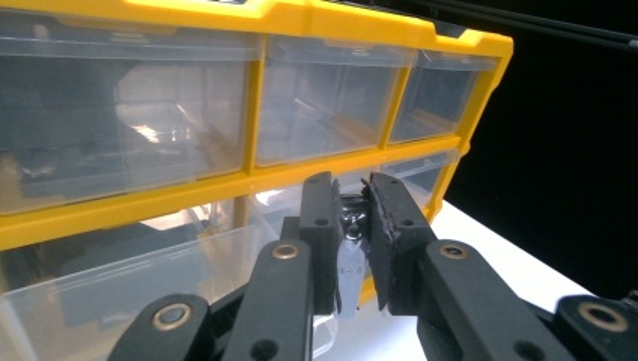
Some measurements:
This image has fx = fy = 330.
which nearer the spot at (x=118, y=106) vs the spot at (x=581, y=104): The spot at (x=118, y=106).
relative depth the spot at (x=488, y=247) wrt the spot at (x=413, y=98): 11.1 inches.
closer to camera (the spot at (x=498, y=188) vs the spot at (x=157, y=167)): The spot at (x=157, y=167).
